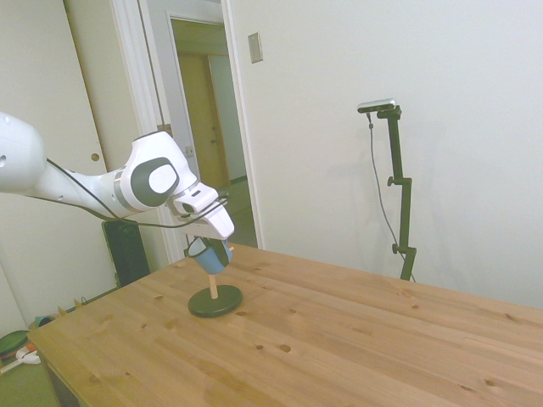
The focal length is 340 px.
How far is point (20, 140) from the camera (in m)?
0.44
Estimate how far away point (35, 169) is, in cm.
46.5
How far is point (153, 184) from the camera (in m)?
0.62
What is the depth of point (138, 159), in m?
0.64
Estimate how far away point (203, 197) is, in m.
0.69
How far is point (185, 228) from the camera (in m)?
0.82
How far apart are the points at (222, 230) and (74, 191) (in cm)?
28.5
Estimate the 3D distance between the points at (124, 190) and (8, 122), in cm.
20.6
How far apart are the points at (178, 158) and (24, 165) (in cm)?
28.9
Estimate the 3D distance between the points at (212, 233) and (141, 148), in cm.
22.8
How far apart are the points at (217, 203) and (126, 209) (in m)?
0.18
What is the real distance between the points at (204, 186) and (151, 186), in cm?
13.6
